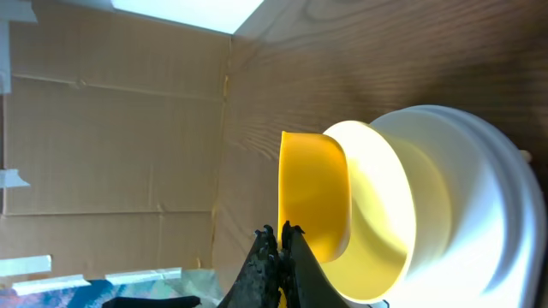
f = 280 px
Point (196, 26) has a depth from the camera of 34.0 inches.
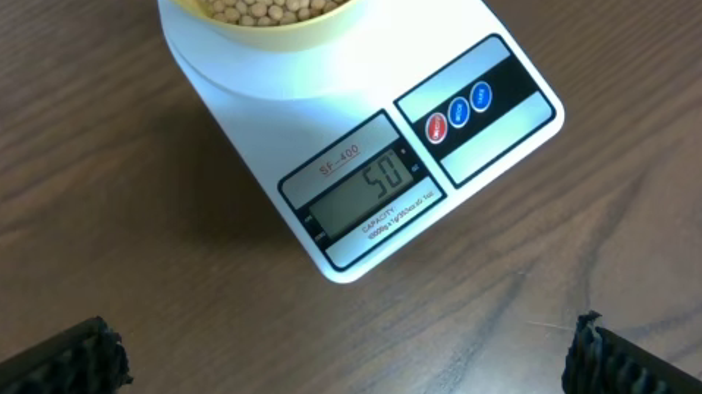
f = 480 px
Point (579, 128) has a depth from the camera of 10.2 inches.
